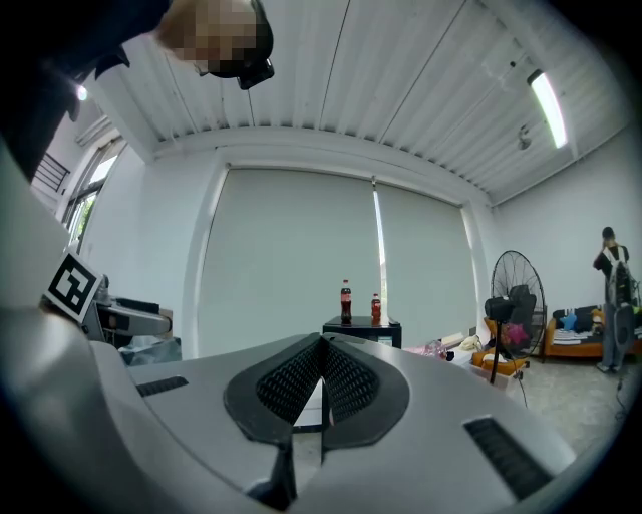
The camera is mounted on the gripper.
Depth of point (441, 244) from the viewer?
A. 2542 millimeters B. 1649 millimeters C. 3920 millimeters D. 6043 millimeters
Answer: B
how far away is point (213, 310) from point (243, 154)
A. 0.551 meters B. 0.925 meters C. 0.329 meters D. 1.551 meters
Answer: D
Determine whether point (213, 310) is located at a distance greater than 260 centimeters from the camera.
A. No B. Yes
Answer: A
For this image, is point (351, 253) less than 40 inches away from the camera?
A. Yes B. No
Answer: B
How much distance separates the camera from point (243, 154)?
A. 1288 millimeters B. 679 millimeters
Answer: A
